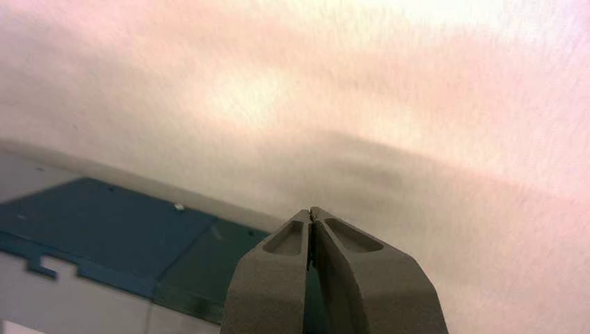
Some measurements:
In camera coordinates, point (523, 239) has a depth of 18.6 cm.
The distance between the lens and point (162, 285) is 12.6 cm.
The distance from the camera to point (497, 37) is 16.4 cm.
